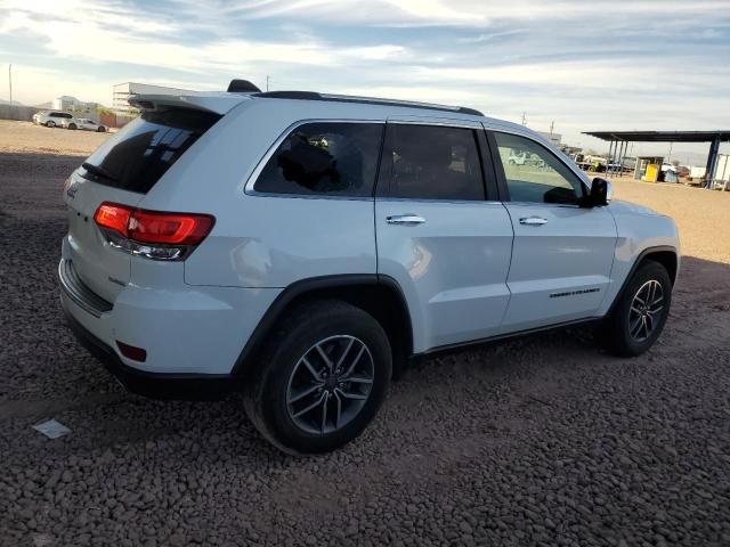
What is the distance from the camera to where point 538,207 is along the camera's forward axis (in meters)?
4.16

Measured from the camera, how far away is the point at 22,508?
2.68 meters

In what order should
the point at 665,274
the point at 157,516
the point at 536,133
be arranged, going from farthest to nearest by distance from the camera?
the point at 665,274, the point at 536,133, the point at 157,516

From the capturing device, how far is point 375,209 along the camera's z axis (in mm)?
3287

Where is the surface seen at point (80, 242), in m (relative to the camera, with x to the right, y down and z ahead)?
(-1.48, -0.16, 3.27)

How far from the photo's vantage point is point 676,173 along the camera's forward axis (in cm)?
5050

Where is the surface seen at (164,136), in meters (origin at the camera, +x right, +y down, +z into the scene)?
(-0.99, -0.68, 3.12)

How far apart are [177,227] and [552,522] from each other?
2169 mm

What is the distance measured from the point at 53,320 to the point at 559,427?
3.77m

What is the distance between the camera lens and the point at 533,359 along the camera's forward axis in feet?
16.5

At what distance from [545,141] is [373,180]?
5.49 feet

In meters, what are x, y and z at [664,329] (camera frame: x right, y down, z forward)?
(2.92, 0.55, 6.11)

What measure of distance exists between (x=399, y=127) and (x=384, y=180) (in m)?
0.36

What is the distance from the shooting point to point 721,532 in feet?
9.60

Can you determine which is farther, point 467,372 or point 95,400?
point 467,372

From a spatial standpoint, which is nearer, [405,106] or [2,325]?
[405,106]

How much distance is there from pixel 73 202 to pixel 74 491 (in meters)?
1.49

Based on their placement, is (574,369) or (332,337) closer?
(332,337)

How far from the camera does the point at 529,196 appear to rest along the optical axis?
4242 millimetres

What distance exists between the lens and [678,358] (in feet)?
17.4

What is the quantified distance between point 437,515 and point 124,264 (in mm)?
1826

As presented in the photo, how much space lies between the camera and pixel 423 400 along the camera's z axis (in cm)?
413

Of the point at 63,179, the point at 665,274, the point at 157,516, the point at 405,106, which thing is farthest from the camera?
the point at 63,179
